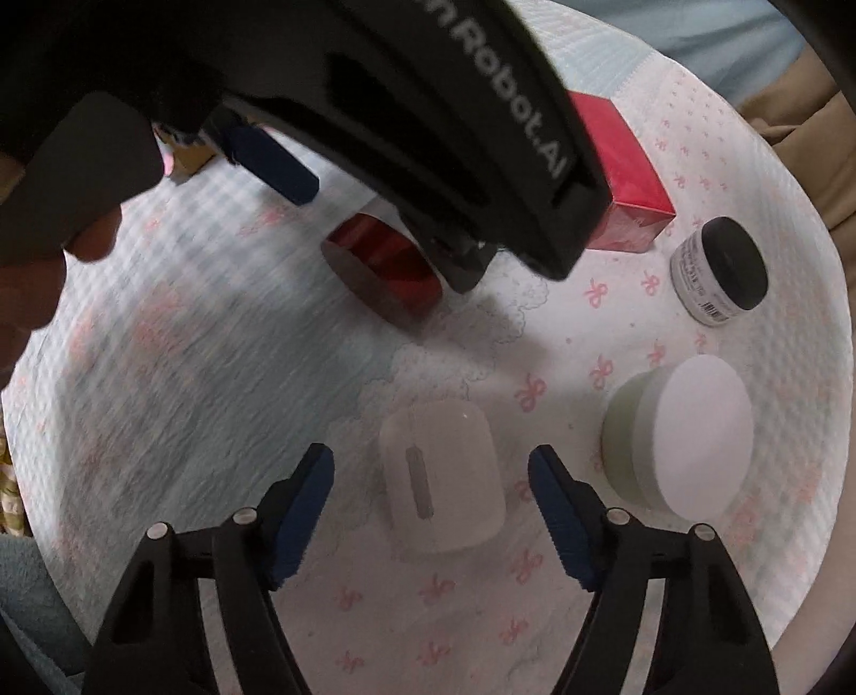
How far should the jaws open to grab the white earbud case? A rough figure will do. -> 4 centimetres.
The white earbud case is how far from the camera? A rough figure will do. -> 11 centimetres.
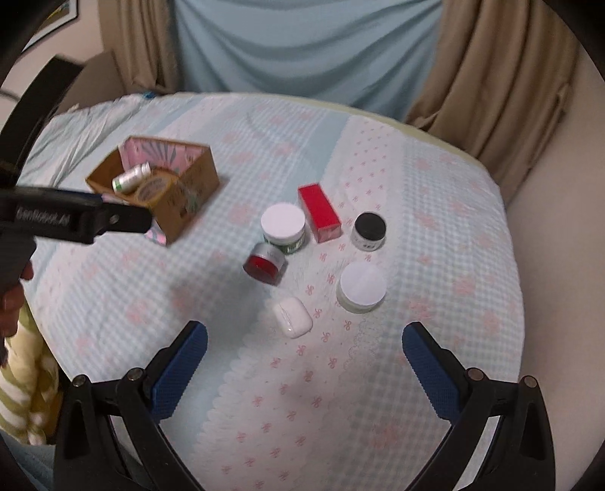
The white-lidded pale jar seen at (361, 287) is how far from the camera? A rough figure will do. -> 30 centimetres.
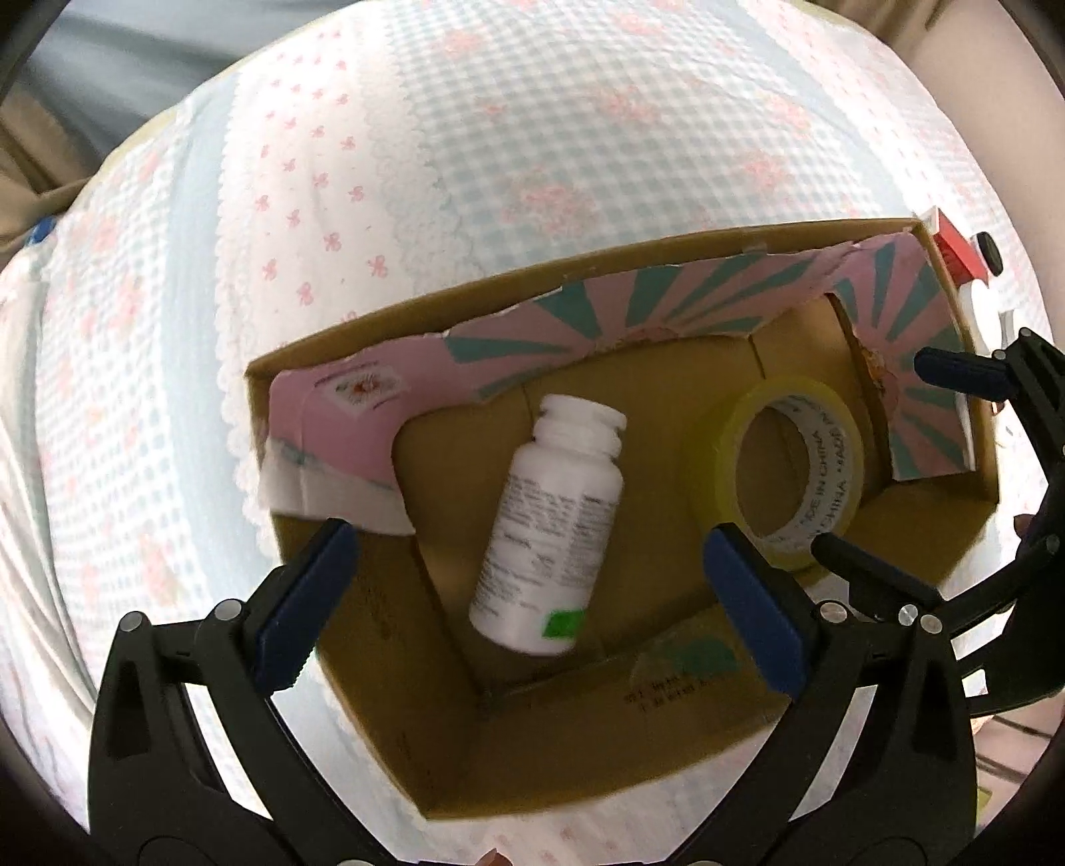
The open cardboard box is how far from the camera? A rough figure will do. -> 12 centimetres.
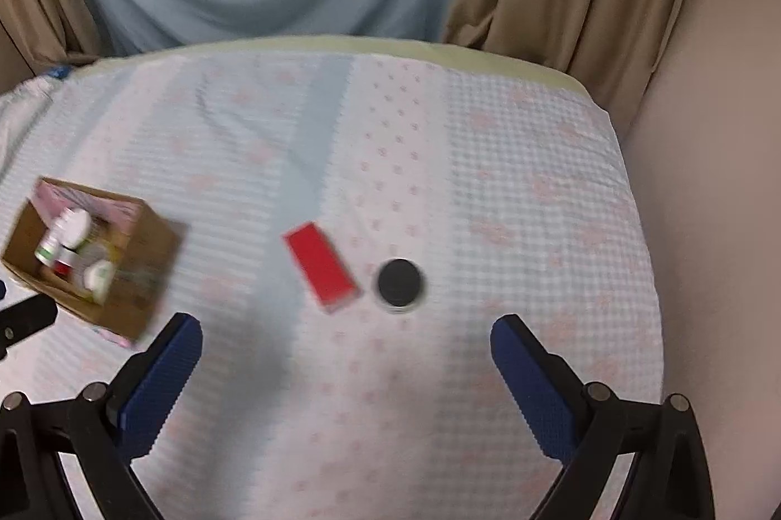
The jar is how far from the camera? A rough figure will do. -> 35 centimetres.
